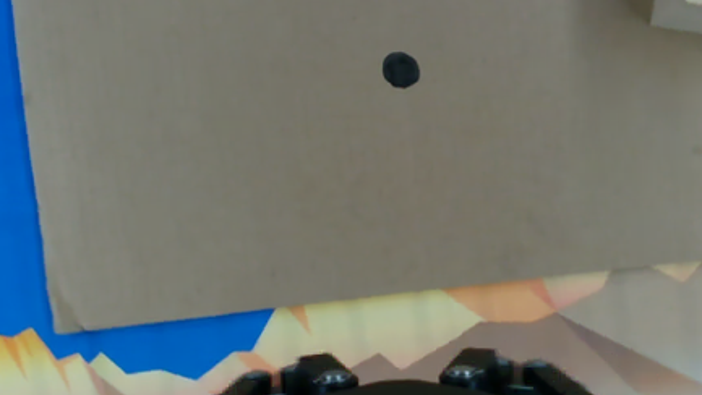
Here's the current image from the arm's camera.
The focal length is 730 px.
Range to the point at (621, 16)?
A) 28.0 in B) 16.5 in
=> B
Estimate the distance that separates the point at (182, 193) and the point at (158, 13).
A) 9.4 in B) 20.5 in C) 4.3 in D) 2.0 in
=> C
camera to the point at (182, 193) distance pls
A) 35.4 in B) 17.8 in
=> B
